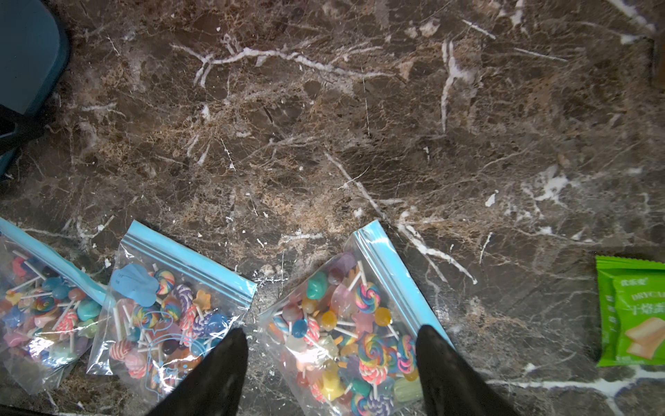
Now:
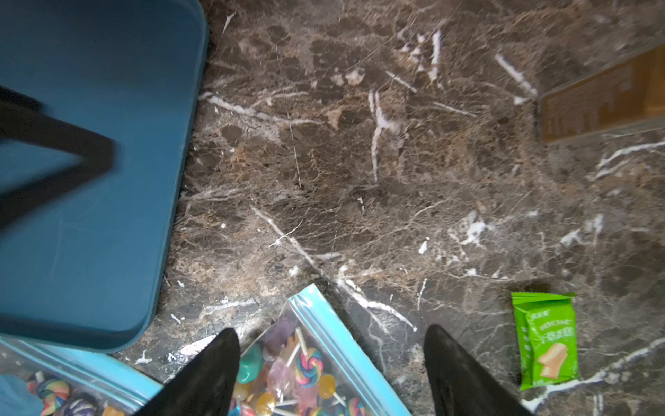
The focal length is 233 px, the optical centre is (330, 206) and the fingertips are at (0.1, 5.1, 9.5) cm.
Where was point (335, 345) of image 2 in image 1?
[393, 282]
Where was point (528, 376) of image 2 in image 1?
[610, 351]
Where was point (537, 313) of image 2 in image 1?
[629, 279]
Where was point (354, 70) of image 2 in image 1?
[429, 22]
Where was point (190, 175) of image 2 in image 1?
[277, 124]
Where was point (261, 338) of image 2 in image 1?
[326, 266]
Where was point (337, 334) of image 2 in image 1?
[396, 273]
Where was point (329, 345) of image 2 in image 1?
[387, 281]
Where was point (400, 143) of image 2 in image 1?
[473, 93]
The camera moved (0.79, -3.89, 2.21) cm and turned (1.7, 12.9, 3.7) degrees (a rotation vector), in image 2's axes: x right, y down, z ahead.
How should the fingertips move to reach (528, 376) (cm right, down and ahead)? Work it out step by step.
In image 1: (610, 351)
Lens distortion: small
Corrected for the turn = (610, 351) rotated by (-1.7, -12.9, -3.7) degrees = (517, 317)
Shift in y = 317 - 376 = -59 px
Pixels from centre = 317 - 206 = 111 px
Depth = (focal length · move down - pixels from centre · move ahead) / shift = (233 · (-3.89) - 111 · 2.21) / (-59) = (-906.37 - 245.31) / (-59) = -1151.68 / (-59) = 19.5 cm
Right of the camera ≈ 16.6 cm
Down from the camera ≈ 13.3 cm
From the fingertips = (right, down, depth) - fingertips = (16.6, 13.3, 19.5) - (0.1, 5.1, 9.5) = (16.5, 8.2, 10.0) cm
Between the fingers? no
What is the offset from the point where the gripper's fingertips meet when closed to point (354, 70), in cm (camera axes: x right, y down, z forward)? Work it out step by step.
In image 1: (429, 22)
Lens distortion: small, but non-square pixels can throw off triangulation
Estimated depth ≈ 19.3 cm
Right of the camera ≈ 2.0 cm
Down from the camera ≈ -10.5 cm
From the fingertips = (right, down, depth) - fingertips = (2.0, -10.5, 19.3) - (0.1, 5.1, 9.5) = (1.9, -15.6, 9.8) cm
Between the fingers? no
